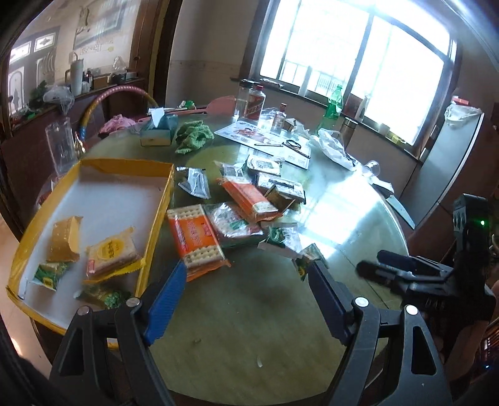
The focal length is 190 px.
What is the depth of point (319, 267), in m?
0.10
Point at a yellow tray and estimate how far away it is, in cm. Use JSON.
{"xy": [115, 195], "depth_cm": 28.9}
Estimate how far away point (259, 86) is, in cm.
73.1
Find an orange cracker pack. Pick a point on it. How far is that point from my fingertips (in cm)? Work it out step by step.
Where the fingertips would meet: pixel (246, 261), depth ≈ 13.1 cm
Orange cracker pack: pixel (198, 247), depth ≈ 24.4 cm
Ahead = object depth − fingertip depth = 24.4 − 13.1 = 11.3 cm
Right of the fingertips ≈ -6.3 cm
Down from the fingertips ≈ 1.3 cm
Distance = √(ahead² + right² + down²) = √(11.3² + (-6.3)² + 1.3²) = 13.0 cm
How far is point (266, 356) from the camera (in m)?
0.20
